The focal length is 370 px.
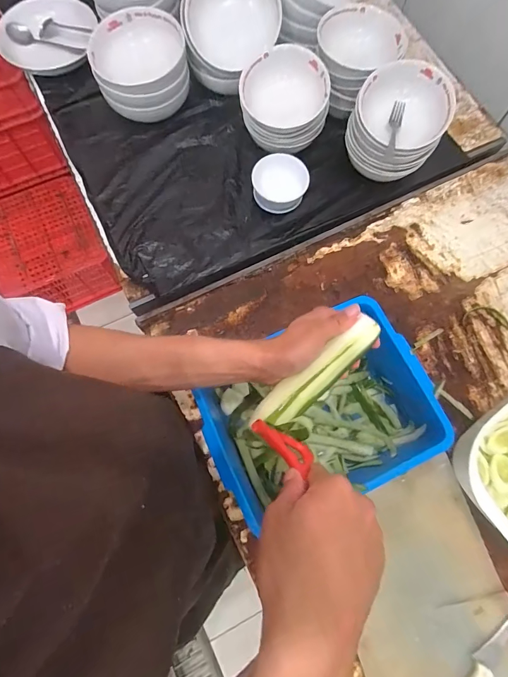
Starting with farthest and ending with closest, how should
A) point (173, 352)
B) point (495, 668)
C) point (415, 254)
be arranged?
point (415, 254), point (495, 668), point (173, 352)

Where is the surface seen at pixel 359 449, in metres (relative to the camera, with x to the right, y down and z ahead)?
(0.160, 0.168, 0.561)

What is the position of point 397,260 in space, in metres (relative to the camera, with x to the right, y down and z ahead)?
(0.263, -0.143, 0.675)

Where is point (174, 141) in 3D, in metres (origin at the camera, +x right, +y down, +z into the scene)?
(-0.158, -0.393, 0.737)

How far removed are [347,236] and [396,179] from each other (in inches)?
5.78

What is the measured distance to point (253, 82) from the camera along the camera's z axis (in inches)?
25.37

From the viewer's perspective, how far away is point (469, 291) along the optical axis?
656 millimetres

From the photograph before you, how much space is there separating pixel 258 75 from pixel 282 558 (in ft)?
2.386

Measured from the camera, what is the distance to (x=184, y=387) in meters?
0.405

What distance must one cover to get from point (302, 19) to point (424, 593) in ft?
3.268

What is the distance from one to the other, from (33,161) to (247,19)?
1040 mm

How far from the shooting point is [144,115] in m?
0.701

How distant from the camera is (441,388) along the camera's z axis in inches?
23.81

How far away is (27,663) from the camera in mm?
178

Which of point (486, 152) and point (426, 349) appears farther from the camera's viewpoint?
point (486, 152)

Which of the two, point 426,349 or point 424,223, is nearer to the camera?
point 426,349

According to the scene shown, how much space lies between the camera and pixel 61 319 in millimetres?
383

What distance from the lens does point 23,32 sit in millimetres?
772

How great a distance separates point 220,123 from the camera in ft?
2.460

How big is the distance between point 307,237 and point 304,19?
0.418 metres

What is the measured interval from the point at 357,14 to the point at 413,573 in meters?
0.922

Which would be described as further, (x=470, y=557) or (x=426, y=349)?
(x=426, y=349)

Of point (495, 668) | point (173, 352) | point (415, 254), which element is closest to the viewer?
point (173, 352)
